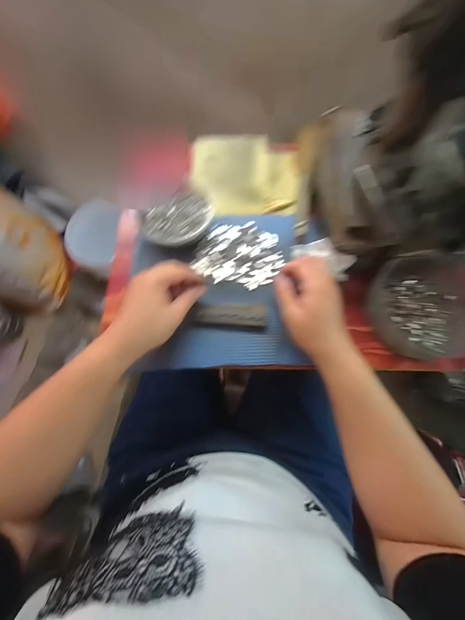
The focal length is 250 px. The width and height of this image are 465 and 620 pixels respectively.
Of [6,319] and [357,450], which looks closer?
[357,450]

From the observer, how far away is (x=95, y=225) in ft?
2.98

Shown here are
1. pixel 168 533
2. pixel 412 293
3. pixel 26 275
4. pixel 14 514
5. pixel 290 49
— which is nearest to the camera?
pixel 168 533

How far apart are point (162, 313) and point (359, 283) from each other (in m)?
0.27

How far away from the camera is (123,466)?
43.8 cm

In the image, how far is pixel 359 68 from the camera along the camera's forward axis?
1.296 ft

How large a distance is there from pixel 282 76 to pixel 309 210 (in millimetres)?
238

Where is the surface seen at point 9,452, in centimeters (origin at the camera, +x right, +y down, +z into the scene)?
(-21.1, 13.5, 23.0)

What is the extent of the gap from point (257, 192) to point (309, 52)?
0.22 m

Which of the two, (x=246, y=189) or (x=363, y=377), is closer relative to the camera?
(x=363, y=377)

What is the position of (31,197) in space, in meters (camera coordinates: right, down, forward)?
(-0.626, -0.350, 0.774)

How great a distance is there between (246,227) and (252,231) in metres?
0.01

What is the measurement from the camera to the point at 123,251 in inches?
15.06

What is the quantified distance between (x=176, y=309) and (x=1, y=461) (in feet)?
0.70

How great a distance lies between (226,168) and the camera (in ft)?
1.39

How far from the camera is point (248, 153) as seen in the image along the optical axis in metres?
0.44

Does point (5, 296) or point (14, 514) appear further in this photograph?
point (5, 296)

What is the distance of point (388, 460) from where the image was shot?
25.1 cm

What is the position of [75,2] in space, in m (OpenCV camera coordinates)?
(-0.302, -0.589, 0.485)

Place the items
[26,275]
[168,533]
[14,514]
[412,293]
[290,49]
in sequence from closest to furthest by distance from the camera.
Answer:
[168,533], [14,514], [412,293], [290,49], [26,275]

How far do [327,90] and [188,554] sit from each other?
0.62 m

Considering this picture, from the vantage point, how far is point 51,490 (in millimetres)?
260

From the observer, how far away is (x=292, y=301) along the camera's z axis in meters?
0.29
